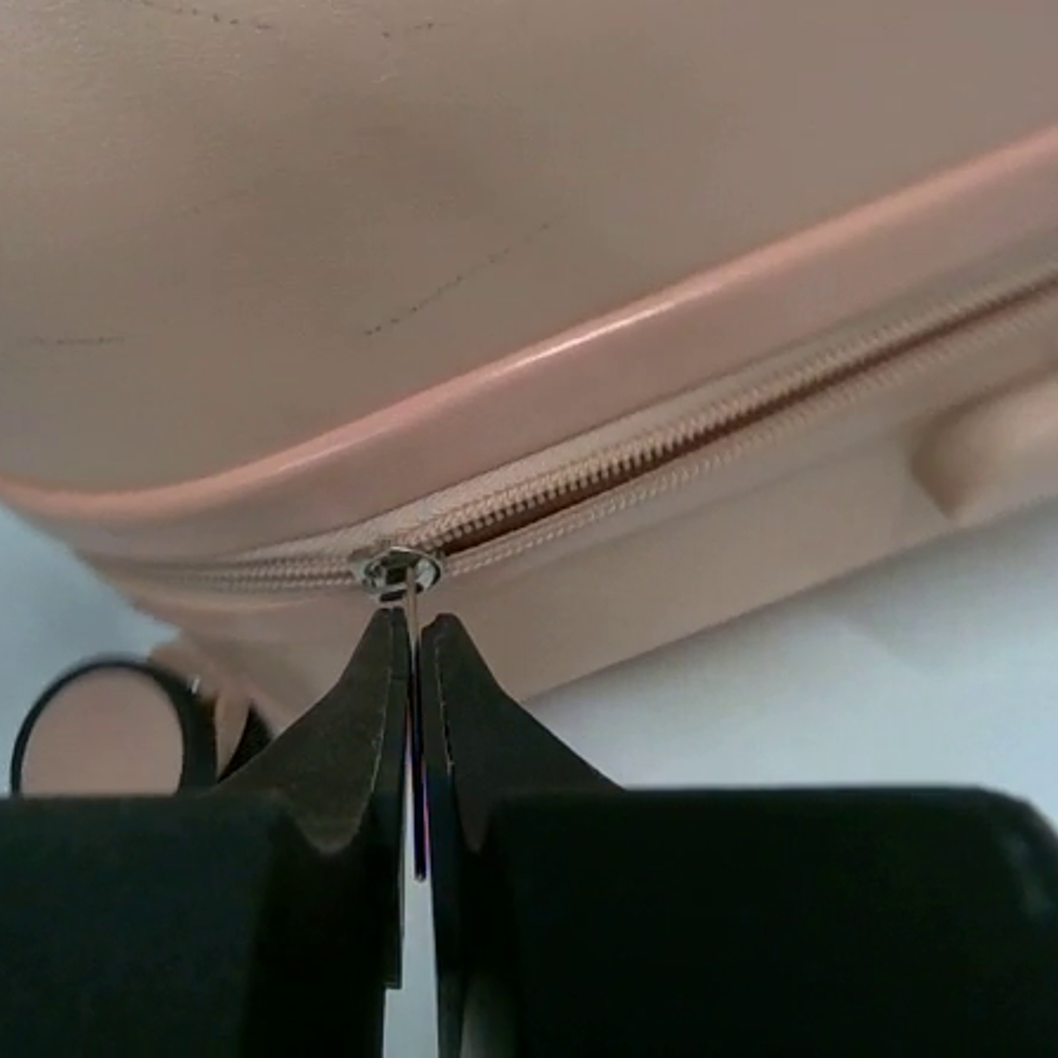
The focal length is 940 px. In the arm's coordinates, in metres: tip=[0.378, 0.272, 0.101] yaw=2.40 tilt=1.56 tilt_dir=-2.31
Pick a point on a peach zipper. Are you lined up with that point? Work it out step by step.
Peach zipper: pixel (730, 420)
Going straight down, the gripper lands at: (575, 857)
Offset right in the image ≈ 0.055 m
Offset up in the image ≈ 0.027 m
Image right, in the arm's axes = (cos(yaw), sin(yaw)) = (cos(2.40), sin(2.40)) = (-0.737, 0.675)
Image up, in the arm's axes = (-sin(yaw), cos(yaw)) = (-0.675, -0.737)
Move = offset right × image right + offset up × image up = 0.055 × (-0.737, 0.675) + 0.027 × (-0.675, -0.737) = (-0.059, 0.017) m
Target = tip + move = (0.378, 0.272) + (-0.059, 0.017) = (0.319, 0.289) m
Length of the move = √((-0.059)² + 0.017²) = 0.061 m
Lined up (within 0.02 m)? 0.061 ≥ 0.02, so no
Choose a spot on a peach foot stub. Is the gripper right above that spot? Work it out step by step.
Peach foot stub: pixel (1023, 431)
Going straight down, the gripper lands at: (575, 857)
Offset right in the image ≈ 0.107 m
Offset up in the image ≈ 0.038 m
Image right, in the arm's axes = (cos(yaw), sin(yaw)) = (cos(2.40), sin(2.40)) = (-0.737, 0.675)
Image up, in the arm's axes = (-sin(yaw), cos(yaw)) = (-0.675, -0.737)
Move = offset right × image right + offset up × image up = 0.107 × (-0.737, 0.675) + 0.038 × (-0.675, -0.737) = (-0.105, 0.044) m
Target = tip + move = (0.378, 0.272) + (-0.105, 0.044) = (0.273, 0.316) m
Length of the move = √((-0.105)² + 0.044²) = 0.114 m
Lined up (within 0.02 m)? 0.114 ≥ 0.02, so no
